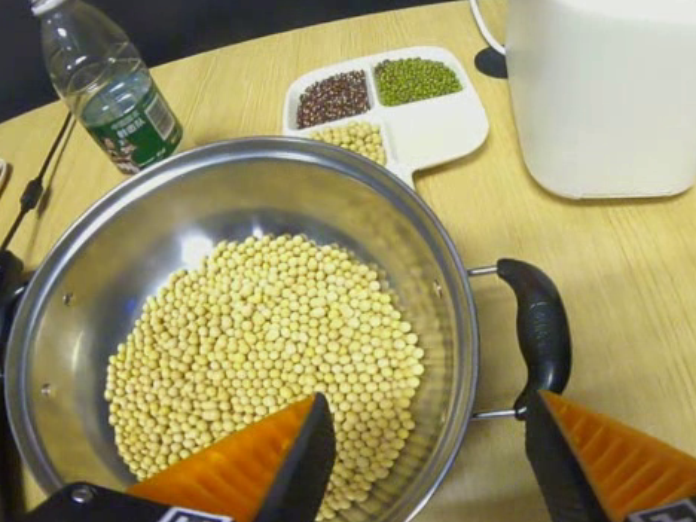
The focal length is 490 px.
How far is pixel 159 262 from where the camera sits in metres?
0.319

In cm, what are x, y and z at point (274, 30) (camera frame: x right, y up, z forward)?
(-10.8, 33.9, 55.8)

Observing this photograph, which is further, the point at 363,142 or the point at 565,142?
the point at 363,142

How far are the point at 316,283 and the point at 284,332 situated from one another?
0.042 m

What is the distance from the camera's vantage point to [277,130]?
1.339 feet

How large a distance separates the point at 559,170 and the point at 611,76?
3.16 inches

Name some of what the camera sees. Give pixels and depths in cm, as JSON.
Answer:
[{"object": "bottle", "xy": [107, 76], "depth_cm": 25.6}]

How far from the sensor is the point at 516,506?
0.649ft

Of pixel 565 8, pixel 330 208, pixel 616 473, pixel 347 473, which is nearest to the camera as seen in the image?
pixel 616 473

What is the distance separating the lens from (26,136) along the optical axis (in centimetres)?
53.8

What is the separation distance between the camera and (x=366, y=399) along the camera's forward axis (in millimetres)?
249

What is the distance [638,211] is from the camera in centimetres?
26.8

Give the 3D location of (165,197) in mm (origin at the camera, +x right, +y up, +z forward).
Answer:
(-121, 44, 296)

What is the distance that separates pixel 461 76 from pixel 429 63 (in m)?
0.043

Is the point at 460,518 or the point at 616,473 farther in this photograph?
the point at 460,518

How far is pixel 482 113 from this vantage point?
1.101 feet

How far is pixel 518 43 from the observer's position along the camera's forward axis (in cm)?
29.0

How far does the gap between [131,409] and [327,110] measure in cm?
30.6
